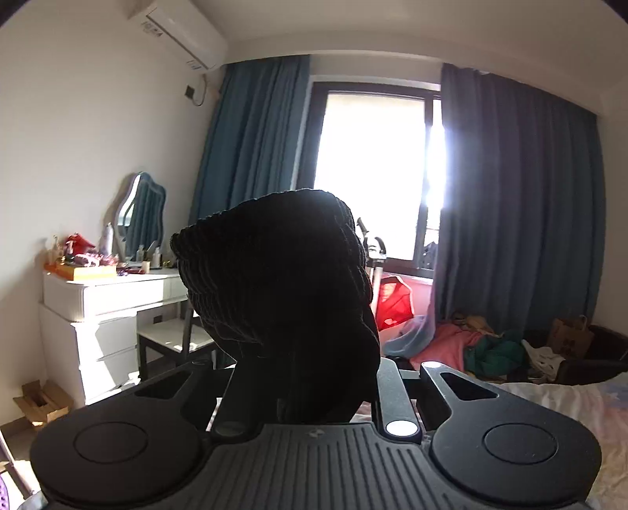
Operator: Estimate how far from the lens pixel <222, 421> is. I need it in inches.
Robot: 2.6 inches
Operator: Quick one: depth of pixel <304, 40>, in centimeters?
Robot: 154.8 centimeters
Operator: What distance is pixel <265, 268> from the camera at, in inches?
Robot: 3.5 inches
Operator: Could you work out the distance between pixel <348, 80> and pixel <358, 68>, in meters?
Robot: 0.150 meters
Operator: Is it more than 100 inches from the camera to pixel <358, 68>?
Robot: no
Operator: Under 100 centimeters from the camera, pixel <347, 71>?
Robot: no
